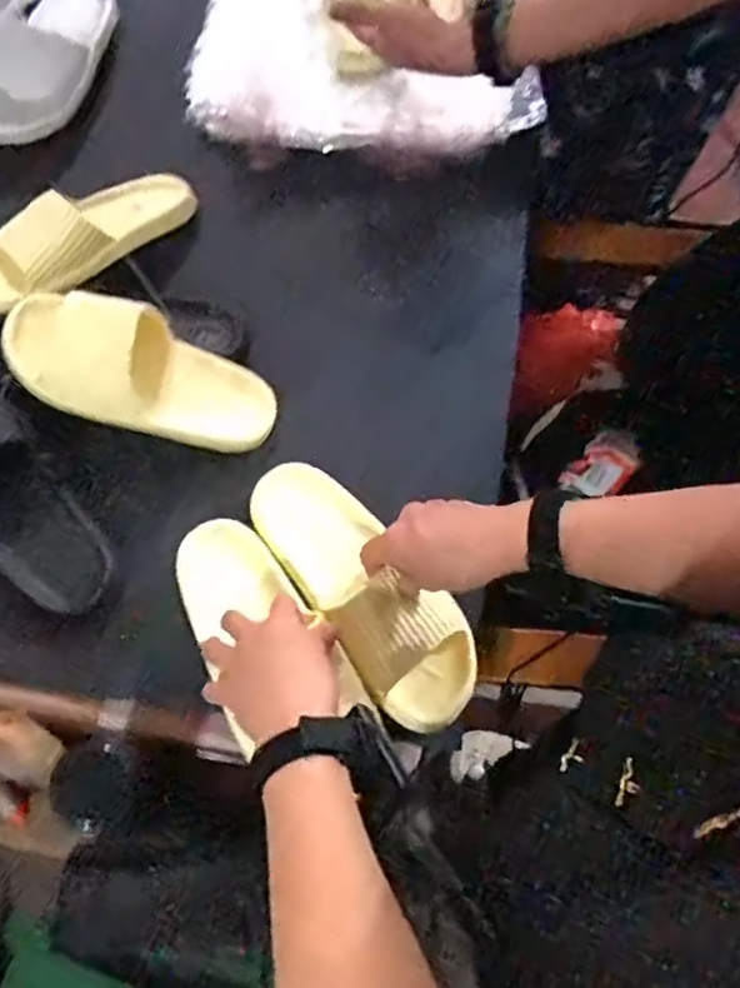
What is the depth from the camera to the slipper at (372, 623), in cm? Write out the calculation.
Edge pixels: (280, 464), (458, 717)
Actual size across the line of sight ≈ 26.4 cm
Size in pixels = sqrt((458 - 280)^2 + (717 - 464)^2) = 309 px
Focal length ≈ 750 px
Distance = focal length * actual size / size in pixels = 750 * 26.4 / 309 = 64.1 cm
